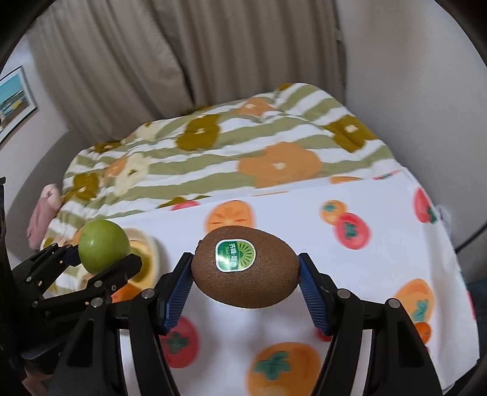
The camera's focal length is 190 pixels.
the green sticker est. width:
21 millimetres.
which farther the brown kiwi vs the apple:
The apple.
